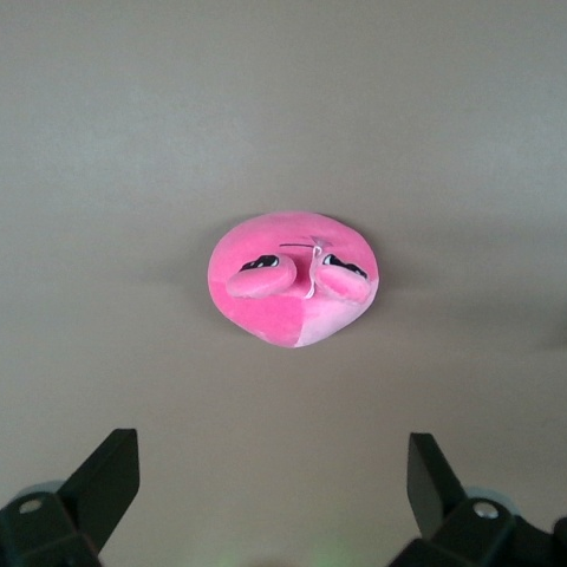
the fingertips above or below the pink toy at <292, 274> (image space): below
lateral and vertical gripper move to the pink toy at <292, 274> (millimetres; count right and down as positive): (1, -53)
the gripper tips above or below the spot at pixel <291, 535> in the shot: above
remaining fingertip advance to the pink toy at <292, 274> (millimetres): 251
